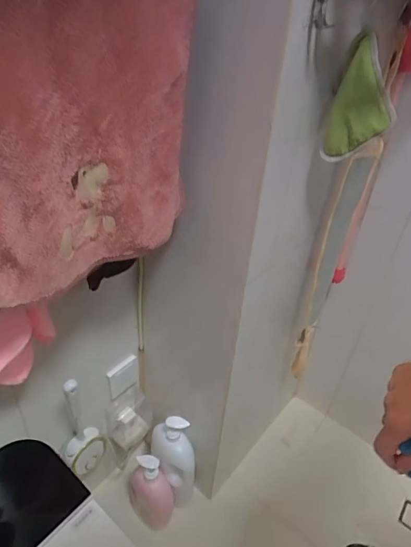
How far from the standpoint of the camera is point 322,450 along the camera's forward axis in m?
1.243

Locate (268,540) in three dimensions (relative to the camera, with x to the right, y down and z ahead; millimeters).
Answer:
(172, 732, 1074)

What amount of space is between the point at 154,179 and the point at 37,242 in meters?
0.182

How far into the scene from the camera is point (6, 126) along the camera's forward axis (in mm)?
344

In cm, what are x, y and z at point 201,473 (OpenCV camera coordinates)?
(-1.1, 56.4, 110.2)

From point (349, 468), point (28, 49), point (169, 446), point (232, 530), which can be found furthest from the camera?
point (349, 468)

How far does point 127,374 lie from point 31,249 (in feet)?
2.002

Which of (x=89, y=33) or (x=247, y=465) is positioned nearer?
(x=89, y=33)

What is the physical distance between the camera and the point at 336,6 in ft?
1.780

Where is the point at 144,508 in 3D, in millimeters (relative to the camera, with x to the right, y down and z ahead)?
(-153, 586, 977)

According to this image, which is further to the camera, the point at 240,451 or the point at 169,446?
the point at 240,451

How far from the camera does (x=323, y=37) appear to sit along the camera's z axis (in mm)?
561

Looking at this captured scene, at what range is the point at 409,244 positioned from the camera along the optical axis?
0.995 meters

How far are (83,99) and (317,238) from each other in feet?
2.218

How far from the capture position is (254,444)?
119.2 cm

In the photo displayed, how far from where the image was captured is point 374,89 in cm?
56.6

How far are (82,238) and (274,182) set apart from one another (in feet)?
1.310

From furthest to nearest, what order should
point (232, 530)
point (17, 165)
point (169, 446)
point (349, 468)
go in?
1. point (349, 468)
2. point (232, 530)
3. point (169, 446)
4. point (17, 165)

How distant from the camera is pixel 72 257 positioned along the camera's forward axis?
0.469 meters

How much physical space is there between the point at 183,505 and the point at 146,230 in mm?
869

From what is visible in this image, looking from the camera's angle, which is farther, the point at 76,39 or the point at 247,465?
the point at 247,465

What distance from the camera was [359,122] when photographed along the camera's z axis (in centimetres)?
57.3

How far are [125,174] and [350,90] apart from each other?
13.96 inches
